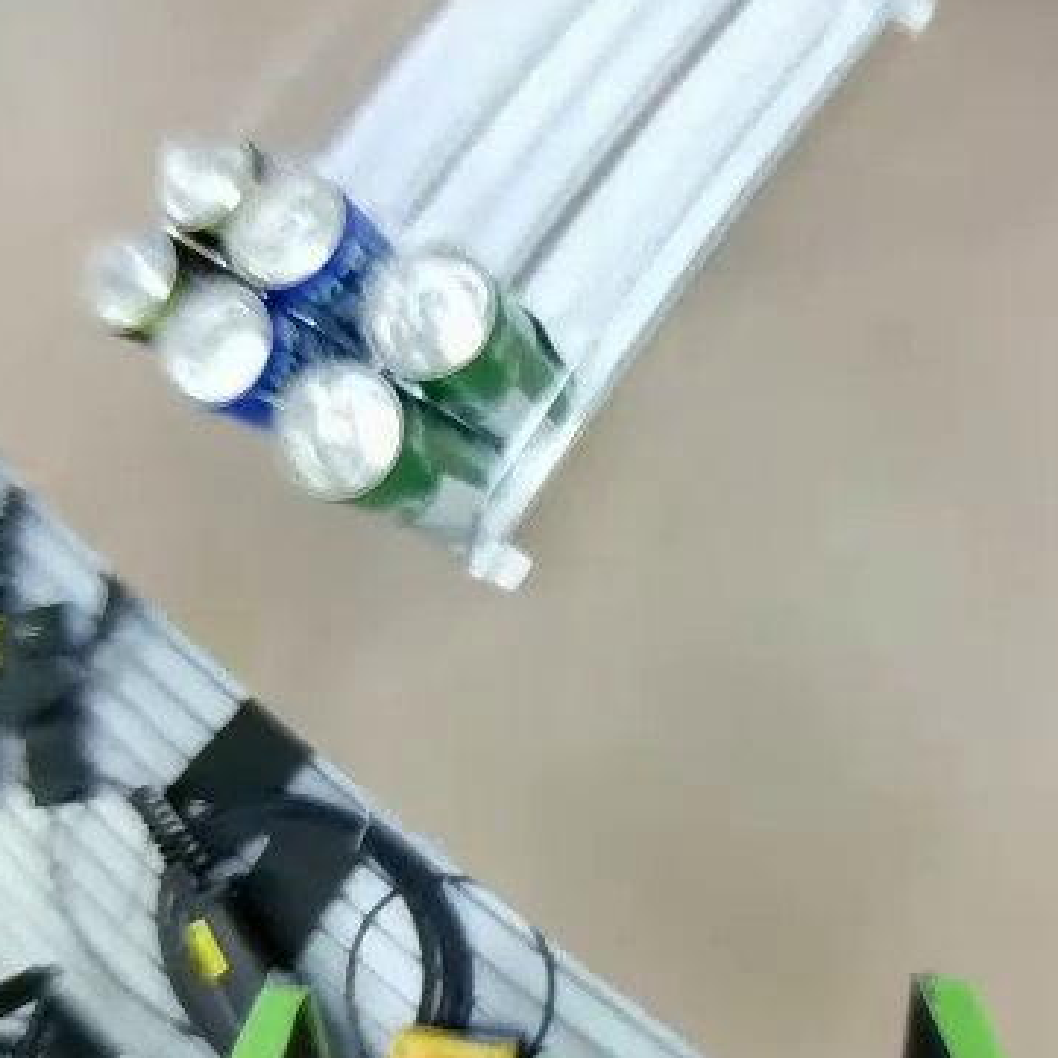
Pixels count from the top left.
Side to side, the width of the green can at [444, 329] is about 4.5 cm.
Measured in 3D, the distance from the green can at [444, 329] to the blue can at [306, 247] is 7.2 cm.
